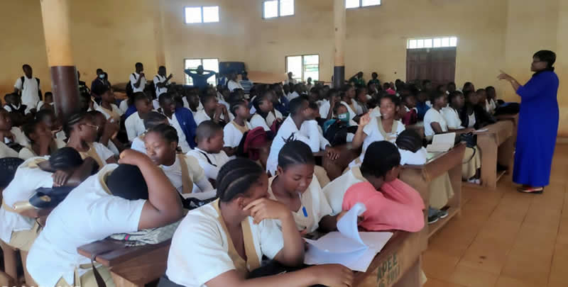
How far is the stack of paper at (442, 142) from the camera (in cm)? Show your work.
Opposite edges: (427, 145), (455, 141)
True size ≈ 27.4 cm
Size in pixels = √((455 − 427)² + (145 − 141)²) = 28 px
Focal length ≈ 420 px
Depth = focal length × true size ÷ size in pixels = 420 × 27.4 ÷ 28 = 411.0 cm
